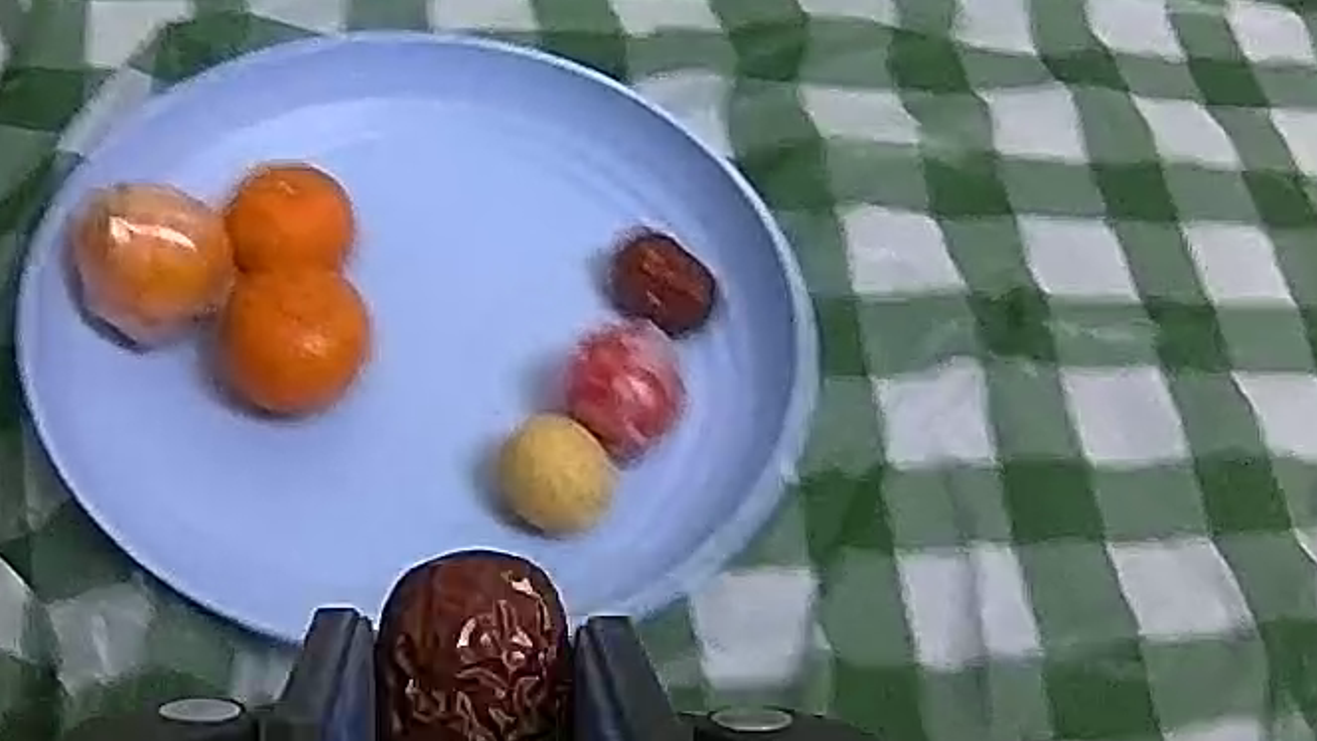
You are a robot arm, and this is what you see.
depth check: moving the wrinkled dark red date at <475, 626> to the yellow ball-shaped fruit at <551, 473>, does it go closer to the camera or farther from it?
farther
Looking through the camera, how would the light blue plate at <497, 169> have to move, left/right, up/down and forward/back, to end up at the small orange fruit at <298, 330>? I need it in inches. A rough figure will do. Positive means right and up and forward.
[-2, -2, -3]
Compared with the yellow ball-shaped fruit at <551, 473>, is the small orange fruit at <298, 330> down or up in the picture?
up
